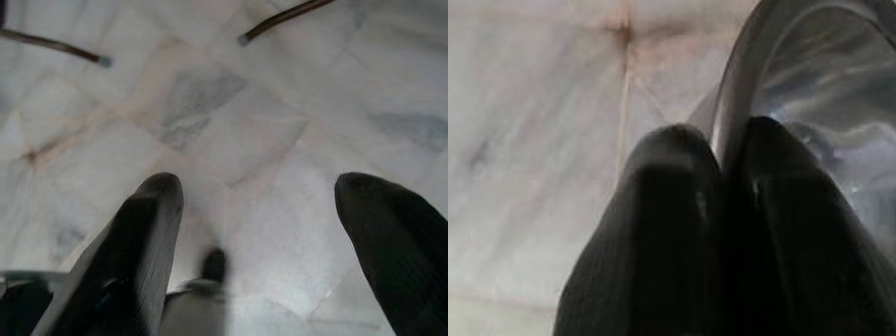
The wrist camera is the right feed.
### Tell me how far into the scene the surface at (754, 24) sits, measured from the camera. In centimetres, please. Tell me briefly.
The depth of the surface at (754, 24) is 10.5 cm.

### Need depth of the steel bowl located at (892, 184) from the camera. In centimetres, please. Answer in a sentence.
The steel bowl located at (892, 184) has a depth from the camera of 18.3 cm.

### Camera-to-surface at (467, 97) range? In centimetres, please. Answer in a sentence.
Seen from the camera, the surface at (467, 97) lies at a depth of 70.8 cm.

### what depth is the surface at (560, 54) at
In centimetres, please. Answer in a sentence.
From the viewpoint of this photo, the surface at (560, 54) is 70.7 cm away.

